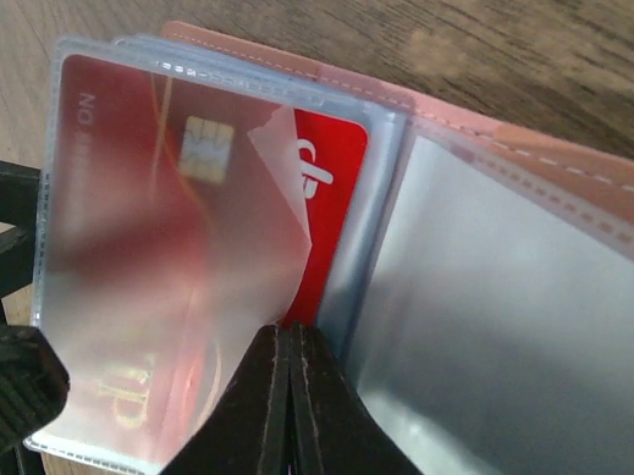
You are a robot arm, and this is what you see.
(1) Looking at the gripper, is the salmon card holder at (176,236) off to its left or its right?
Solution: left
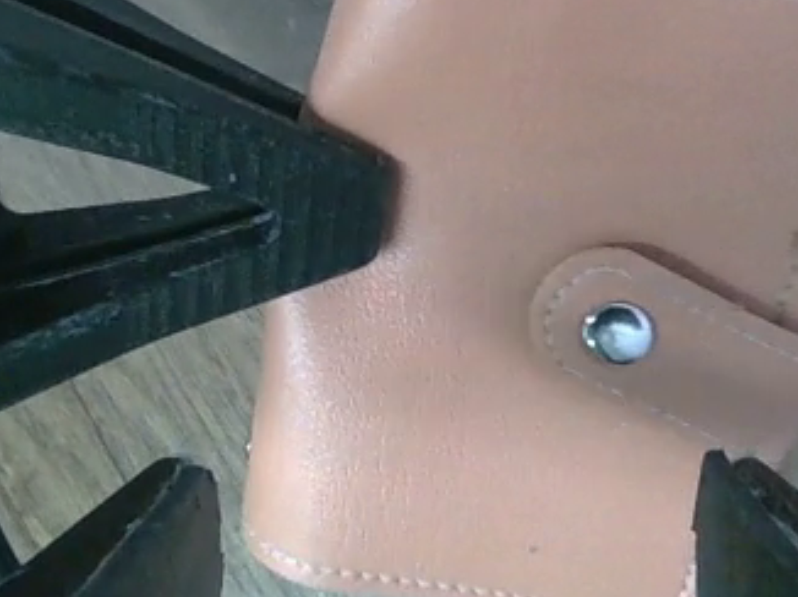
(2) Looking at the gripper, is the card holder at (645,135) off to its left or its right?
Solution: right
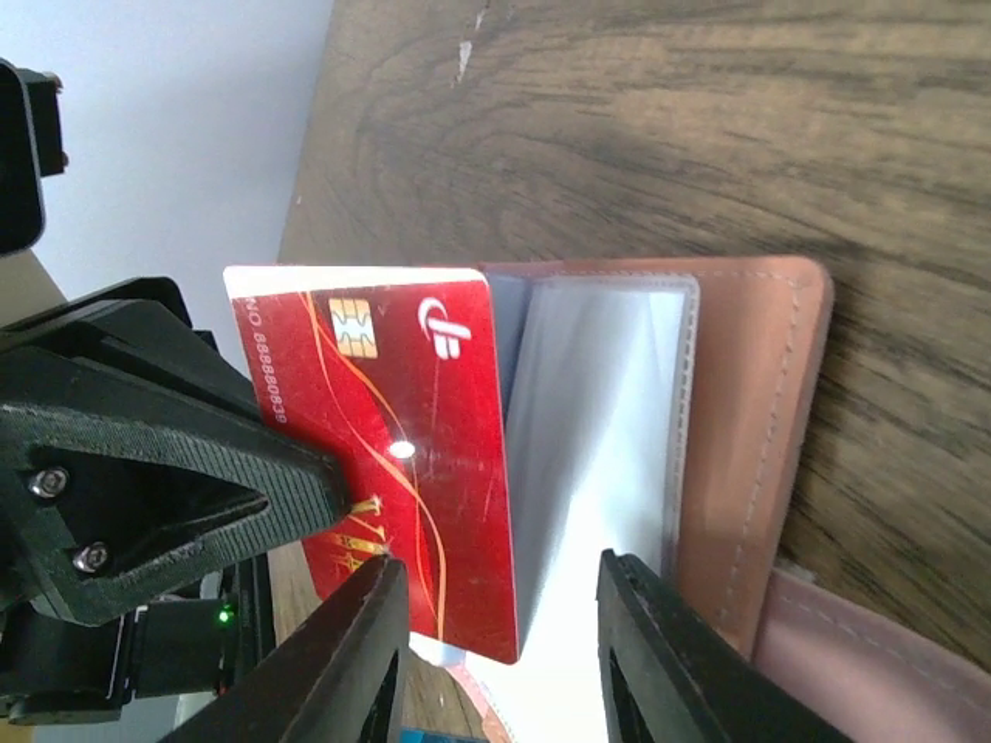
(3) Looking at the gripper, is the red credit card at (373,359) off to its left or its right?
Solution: left
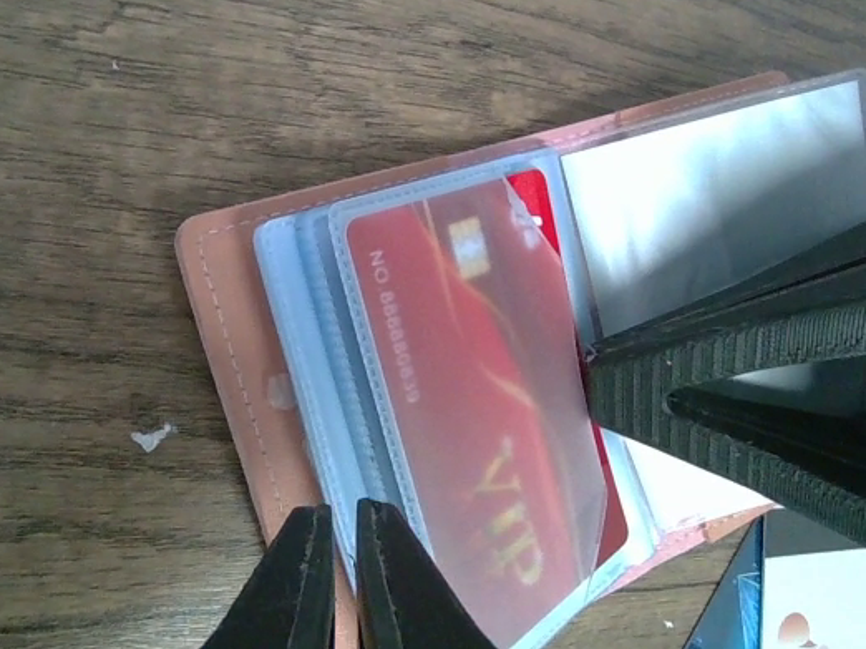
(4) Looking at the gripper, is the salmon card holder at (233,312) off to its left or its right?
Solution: left
